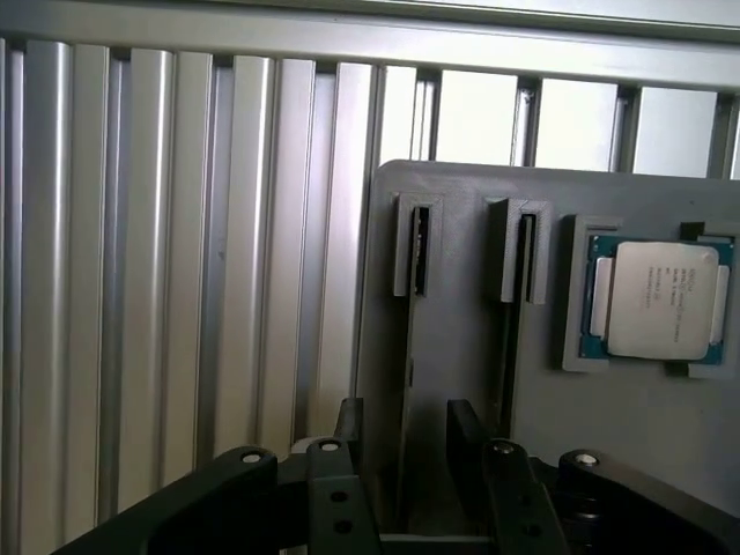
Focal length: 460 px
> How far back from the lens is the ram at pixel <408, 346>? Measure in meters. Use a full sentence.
The depth of the ram at pixel <408, 346> is 0.158 m.
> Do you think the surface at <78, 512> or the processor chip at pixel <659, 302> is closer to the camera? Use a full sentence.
Between the surface at <78, 512> and the processor chip at pixel <659, 302>, the one that comes first in depth is the processor chip at pixel <659, 302>.
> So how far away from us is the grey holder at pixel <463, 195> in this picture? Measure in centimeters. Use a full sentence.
The grey holder at pixel <463, 195> sits 17.3 cm from the camera.
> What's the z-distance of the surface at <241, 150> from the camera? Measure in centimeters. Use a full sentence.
The distance between the lens and the surface at <241, 150> is 18.0 cm.
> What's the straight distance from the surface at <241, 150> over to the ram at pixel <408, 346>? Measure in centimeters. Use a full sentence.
The direct distance between the surface at <241, 150> and the ram at pixel <408, 346> works out to 10.1 cm.
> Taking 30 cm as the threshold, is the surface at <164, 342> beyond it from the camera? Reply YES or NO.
NO.
